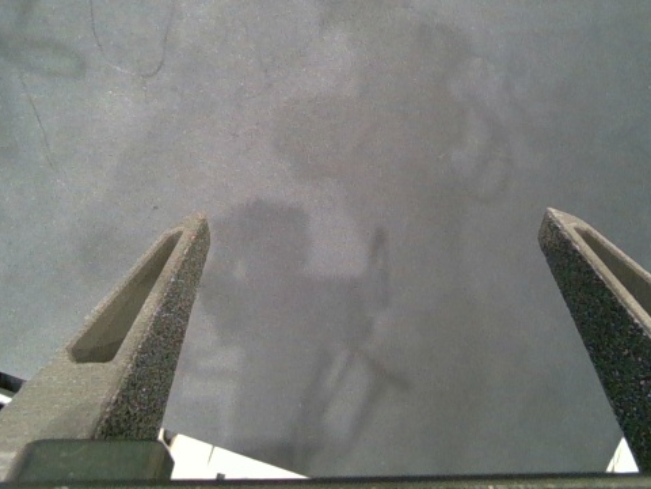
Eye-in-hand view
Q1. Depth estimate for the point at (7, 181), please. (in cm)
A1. 27.8 centimeters

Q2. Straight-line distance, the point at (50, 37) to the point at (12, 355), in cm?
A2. 20.2 centimeters

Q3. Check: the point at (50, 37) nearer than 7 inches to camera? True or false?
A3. False

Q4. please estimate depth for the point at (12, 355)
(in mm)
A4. 290 millimeters

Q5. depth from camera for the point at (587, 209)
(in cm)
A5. 32.9 centimeters

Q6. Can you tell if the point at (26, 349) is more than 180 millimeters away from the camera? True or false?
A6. True

